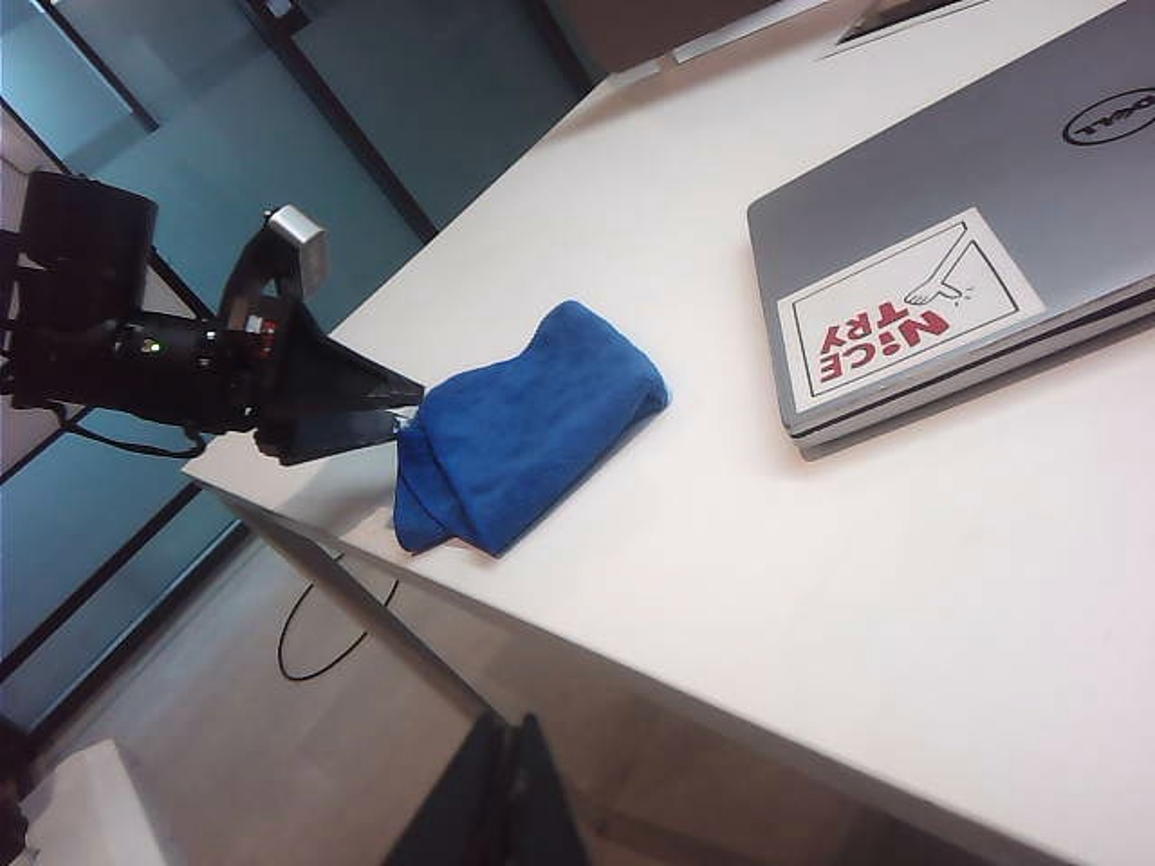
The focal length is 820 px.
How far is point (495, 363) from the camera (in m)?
0.590
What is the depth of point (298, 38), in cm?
274.1
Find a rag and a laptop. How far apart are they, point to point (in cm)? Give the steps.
Rag: at (526, 424), depth: about 45.3 cm
Laptop: at (975, 271), depth: about 31.6 cm
Offset across the image: about 19.1 cm
Depth offset = 45.3 - 31.6 = 13.7 cm
Distance = sqrt(offset across the image^2 + depth offset^2) = sqrt(19.1^2 + 13.7^2) = 23.5 cm
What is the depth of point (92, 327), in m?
0.415
